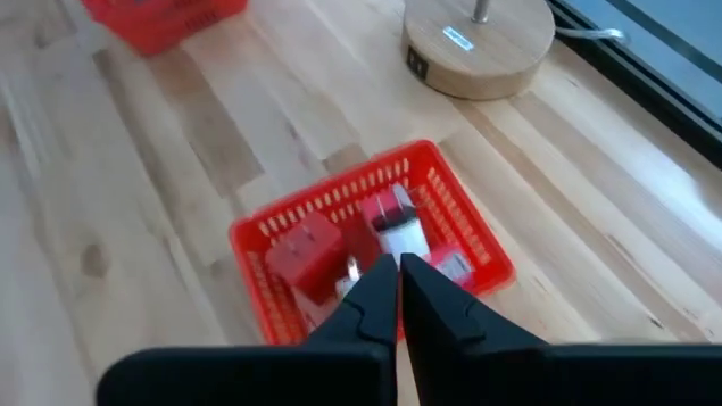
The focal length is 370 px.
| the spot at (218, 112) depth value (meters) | 0.353 |
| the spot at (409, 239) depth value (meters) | 0.237 |
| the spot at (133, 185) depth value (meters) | 0.325 |
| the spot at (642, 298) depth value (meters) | 0.262 |
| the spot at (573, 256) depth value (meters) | 0.278 |
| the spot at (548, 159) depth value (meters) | 0.312 |
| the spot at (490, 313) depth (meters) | 0.068 |
